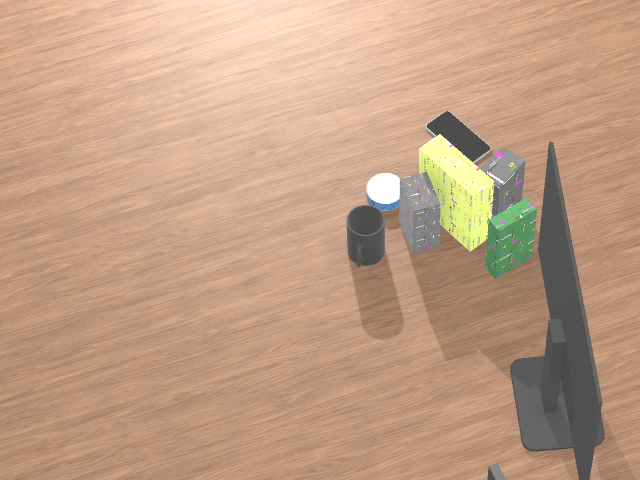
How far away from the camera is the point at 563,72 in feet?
15.499

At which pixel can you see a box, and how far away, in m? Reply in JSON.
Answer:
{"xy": [510, 238], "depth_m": 4.305}

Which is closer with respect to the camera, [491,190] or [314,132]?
[491,190]

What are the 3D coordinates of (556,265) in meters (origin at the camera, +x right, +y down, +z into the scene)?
(0.466, 0.050, 4.019)

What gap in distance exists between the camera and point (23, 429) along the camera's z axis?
4.216 m

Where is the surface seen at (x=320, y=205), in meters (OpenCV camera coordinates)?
(0.001, -0.076, 4.524)

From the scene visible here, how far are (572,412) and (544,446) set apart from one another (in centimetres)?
19.9

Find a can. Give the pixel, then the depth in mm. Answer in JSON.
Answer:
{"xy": [383, 191], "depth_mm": 4498}

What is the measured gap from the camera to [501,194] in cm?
438.8

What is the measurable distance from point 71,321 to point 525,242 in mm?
985

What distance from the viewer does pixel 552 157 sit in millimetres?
3955

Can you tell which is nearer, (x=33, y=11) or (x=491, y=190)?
(x=491, y=190)

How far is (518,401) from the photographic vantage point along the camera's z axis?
4.210 metres

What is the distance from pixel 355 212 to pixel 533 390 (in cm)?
54.6

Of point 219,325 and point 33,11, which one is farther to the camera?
point 33,11

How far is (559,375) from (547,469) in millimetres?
202

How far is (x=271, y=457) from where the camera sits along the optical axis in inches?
163.85

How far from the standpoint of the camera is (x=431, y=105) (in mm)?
4679

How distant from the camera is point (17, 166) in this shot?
4.611 metres
